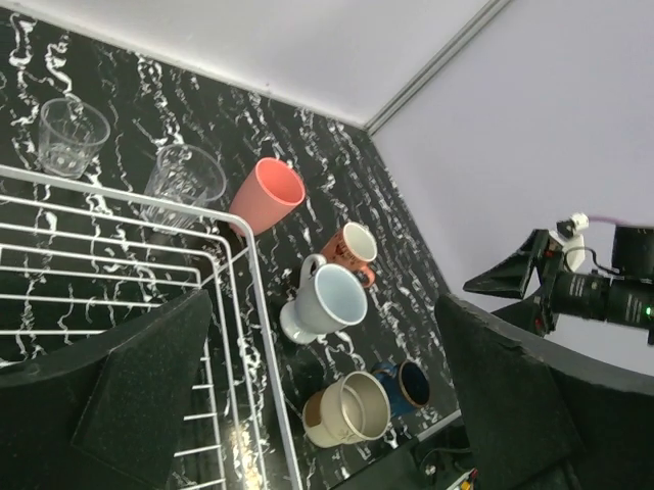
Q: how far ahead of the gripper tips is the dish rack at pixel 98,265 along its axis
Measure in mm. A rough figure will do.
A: About 181 mm.
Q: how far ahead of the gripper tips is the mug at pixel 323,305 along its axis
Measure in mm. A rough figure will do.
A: About 178 mm.
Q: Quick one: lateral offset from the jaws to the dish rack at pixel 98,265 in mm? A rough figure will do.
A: Left: 249 mm.
